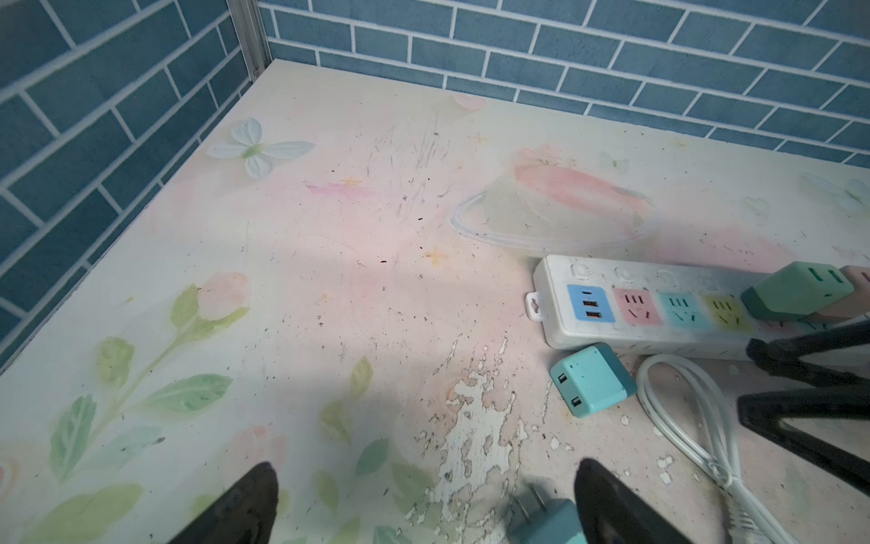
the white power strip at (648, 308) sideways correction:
right by 19 cm
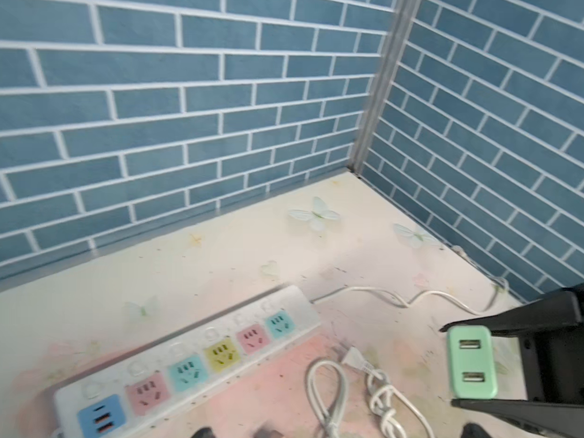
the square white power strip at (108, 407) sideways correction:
left by 23 cm
